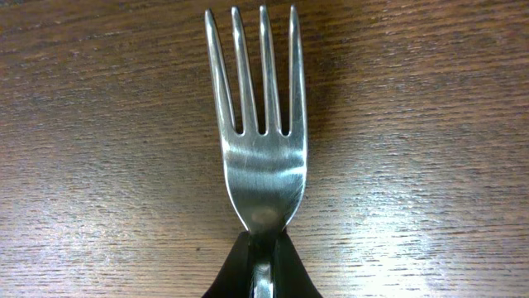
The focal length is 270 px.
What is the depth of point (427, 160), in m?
0.080
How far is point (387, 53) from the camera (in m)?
0.071
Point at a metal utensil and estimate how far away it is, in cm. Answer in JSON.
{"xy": [263, 157], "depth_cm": 7.7}
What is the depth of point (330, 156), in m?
0.083
